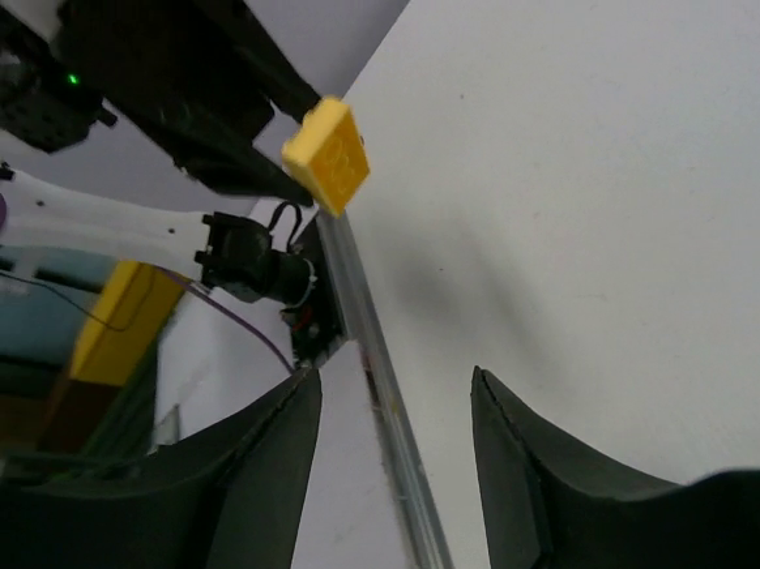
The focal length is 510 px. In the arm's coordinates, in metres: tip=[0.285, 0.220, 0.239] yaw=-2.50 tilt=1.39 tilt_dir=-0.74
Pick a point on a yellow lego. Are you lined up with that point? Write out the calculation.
Yellow lego: pixel (323, 157)
Where the gripper would land if it went straight down: (688, 462)
Offset right in the image ≈ -0.042 m
Offset up in the image ≈ 0.105 m
Image right, in the arm's axes = (cos(yaw), sin(yaw)) = (cos(-2.50), sin(-2.50)) = (-0.801, -0.598)
Image up, in the arm's axes = (-sin(yaw), cos(yaw)) = (0.598, -0.801)
Move = offset right × image right + offset up × image up = -0.042 × (-0.801, -0.598) + 0.105 × (0.598, -0.801) = (0.096, -0.059) m
New position = tip + move = (0.285, 0.220) + (0.096, -0.059) = (0.381, 0.161) m
Length of the move = √(0.096² + (-0.059)²) = 0.113 m
Lined up (within 0.02 m)? 0.113 ≥ 0.02, so no
